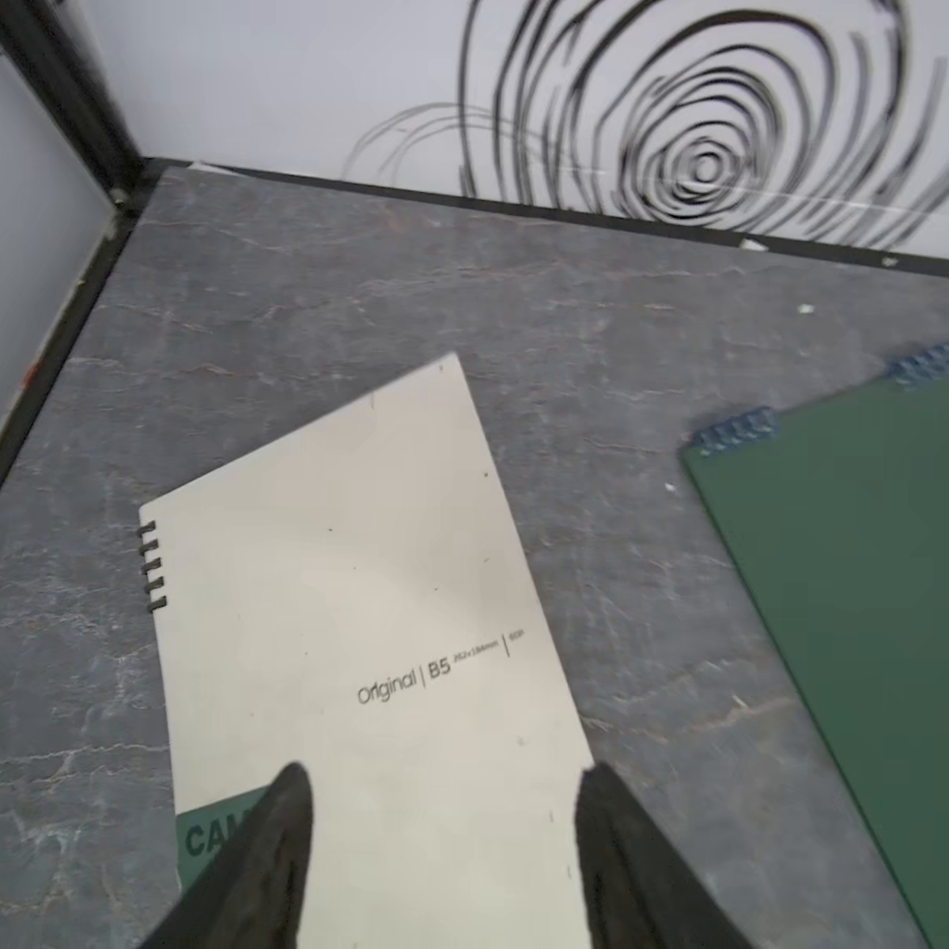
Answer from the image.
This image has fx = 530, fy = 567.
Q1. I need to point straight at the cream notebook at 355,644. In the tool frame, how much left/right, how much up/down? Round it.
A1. Shift 5 cm left and 10 cm down.

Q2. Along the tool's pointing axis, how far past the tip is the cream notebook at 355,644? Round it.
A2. I'd say 14 cm.

